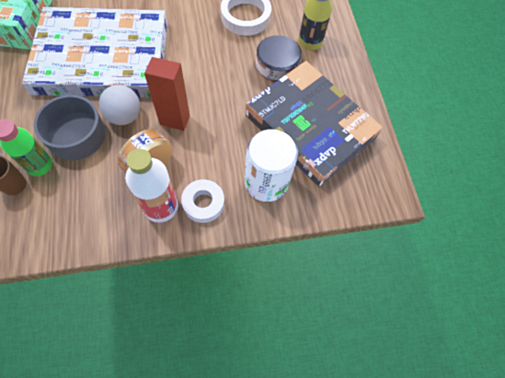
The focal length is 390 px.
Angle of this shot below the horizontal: 66°
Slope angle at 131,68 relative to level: 0°
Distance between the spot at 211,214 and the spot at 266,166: 13 centimetres
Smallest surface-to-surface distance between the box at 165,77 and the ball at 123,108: 3 centimetres
